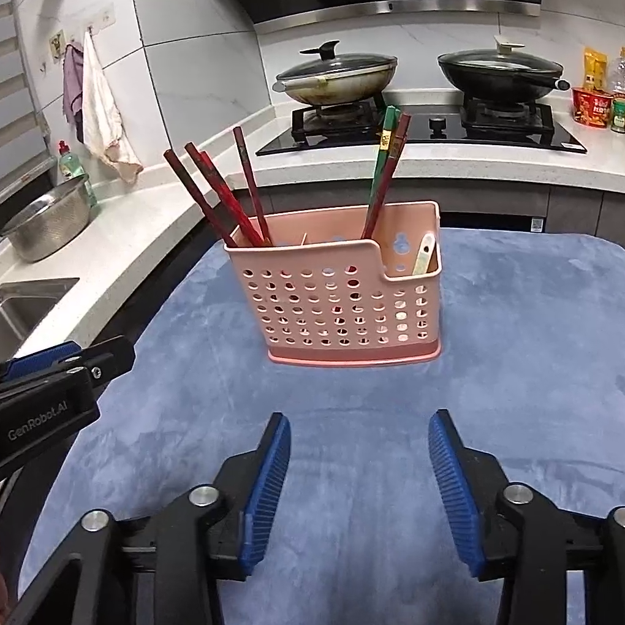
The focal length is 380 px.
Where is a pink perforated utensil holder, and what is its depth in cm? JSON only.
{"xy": [334, 300], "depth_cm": 33.6}
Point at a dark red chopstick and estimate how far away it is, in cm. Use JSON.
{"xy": [201, 159], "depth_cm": 30.6}
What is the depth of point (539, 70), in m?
0.647
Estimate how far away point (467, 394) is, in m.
0.347
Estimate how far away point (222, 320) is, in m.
0.477
